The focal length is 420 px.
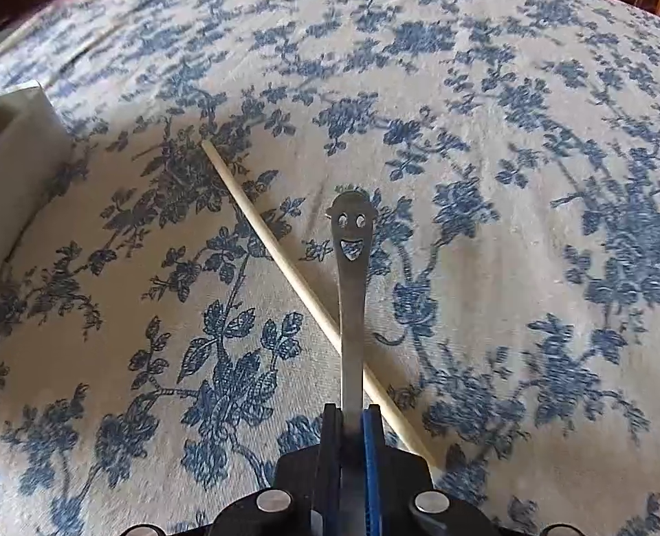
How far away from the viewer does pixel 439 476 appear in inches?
4.81

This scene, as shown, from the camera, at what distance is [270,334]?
0.157 m

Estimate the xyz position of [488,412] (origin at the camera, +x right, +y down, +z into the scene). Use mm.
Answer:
(55, 49, 132)

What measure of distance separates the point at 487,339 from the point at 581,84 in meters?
0.225

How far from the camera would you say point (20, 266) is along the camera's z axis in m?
0.192

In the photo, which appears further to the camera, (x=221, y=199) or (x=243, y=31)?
(x=243, y=31)

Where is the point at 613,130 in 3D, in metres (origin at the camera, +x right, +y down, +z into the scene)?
(0.178, -0.093, 0.216)

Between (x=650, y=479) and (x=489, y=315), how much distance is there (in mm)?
93

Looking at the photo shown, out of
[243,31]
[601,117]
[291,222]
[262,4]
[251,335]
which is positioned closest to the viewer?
[251,335]

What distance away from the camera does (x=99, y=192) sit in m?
0.214

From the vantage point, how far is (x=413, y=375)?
0.143 meters

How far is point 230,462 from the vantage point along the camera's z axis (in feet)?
0.427

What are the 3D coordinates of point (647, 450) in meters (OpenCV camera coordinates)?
(0.120, 0.065, 0.115)

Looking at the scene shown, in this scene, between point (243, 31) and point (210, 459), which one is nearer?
point (210, 459)

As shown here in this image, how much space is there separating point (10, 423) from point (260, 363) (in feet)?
0.410

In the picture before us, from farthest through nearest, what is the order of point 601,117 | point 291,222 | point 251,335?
point 601,117 → point 291,222 → point 251,335

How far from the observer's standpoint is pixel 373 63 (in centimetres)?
26.0

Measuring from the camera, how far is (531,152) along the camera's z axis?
0.668 feet

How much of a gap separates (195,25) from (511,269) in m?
0.352

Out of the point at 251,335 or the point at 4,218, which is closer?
the point at 251,335

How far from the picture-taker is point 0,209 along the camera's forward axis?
0.186m

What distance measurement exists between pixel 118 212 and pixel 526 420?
21.1 centimetres

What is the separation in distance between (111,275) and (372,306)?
121 mm
